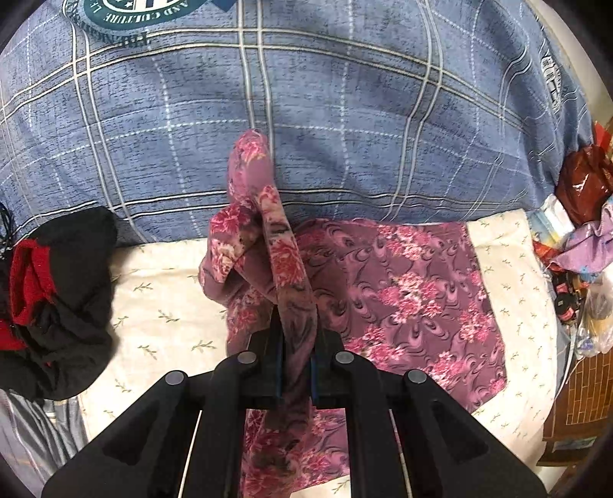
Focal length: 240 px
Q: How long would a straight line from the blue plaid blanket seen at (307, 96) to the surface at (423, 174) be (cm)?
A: approx. 16.9 centimeters
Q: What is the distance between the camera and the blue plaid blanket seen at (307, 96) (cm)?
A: approx. 16.2 centimeters
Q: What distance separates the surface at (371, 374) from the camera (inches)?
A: approx. 2.6 inches
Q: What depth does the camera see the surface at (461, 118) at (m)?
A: approx. 0.185 meters
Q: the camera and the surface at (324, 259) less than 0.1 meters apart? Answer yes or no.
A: no
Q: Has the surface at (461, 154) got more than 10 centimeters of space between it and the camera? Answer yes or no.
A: yes
